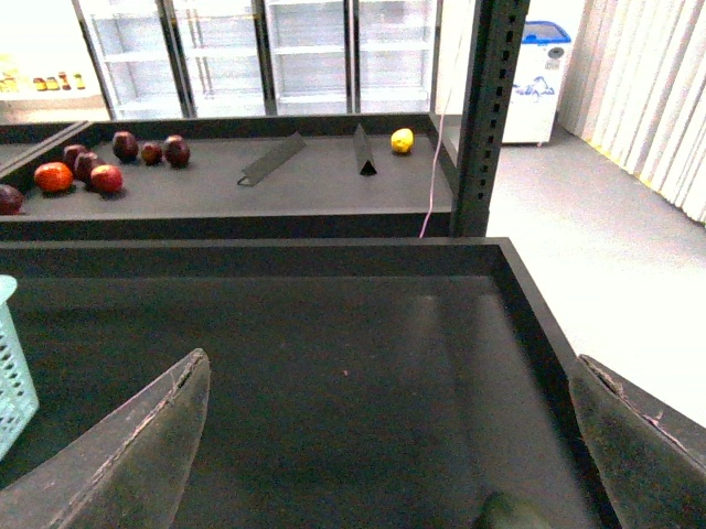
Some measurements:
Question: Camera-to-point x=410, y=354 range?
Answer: 0.661 m

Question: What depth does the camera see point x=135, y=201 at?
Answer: 1.122 m

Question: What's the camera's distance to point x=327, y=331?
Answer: 0.704 m

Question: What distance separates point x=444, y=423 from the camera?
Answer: 0.558 m

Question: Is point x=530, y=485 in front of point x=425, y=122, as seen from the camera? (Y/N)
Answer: Y

